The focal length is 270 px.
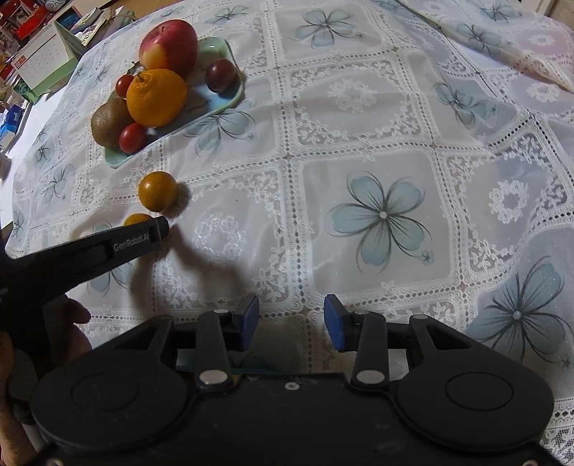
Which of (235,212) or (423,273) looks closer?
(423,273)

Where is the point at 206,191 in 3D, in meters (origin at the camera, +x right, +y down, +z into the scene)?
(-0.078, -0.040, 0.230)

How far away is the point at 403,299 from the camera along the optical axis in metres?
0.189

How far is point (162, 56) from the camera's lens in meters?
0.220

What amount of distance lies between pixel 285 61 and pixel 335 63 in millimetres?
56

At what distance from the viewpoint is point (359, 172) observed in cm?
20.9

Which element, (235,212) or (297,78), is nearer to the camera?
(235,212)

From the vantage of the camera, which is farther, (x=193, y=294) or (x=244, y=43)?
(x=244, y=43)

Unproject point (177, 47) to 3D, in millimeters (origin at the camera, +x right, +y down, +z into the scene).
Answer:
(-130, -211, 223)

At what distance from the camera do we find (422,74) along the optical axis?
222mm

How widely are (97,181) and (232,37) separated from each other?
0.822ft

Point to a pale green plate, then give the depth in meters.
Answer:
(222, 47), 0.272 meters

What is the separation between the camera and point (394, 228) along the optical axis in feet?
0.638

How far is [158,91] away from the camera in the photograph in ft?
0.706

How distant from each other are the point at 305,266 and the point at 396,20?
1.096ft

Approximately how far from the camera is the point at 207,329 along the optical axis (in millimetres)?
80

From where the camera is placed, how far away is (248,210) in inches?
8.59

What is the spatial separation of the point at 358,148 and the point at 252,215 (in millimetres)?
106
